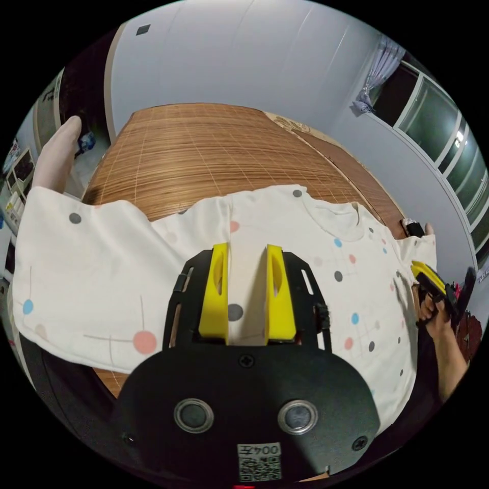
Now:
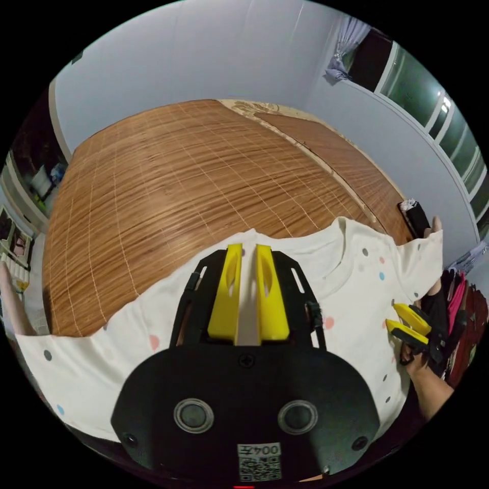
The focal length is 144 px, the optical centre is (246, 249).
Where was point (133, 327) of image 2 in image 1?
[220, 208]
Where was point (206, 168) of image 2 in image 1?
[266, 152]
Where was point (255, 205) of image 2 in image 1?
[300, 179]
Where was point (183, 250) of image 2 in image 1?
[258, 185]
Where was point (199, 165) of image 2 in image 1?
[261, 149]
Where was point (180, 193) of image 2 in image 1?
[251, 158]
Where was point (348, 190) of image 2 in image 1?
[359, 194]
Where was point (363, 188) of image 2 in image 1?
[372, 199]
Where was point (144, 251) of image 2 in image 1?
[228, 177]
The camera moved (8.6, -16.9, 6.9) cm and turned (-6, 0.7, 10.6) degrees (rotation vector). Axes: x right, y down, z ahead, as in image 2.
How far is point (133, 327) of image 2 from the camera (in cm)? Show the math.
Match in image 1: (220, 208)
Lens distortion: too large to triangulate
Depth by eye ~ 12.9 cm
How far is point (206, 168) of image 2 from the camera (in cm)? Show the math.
Match in image 1: (266, 152)
Lens distortion: too large to triangulate
Depth by eye ~ 28.9 cm
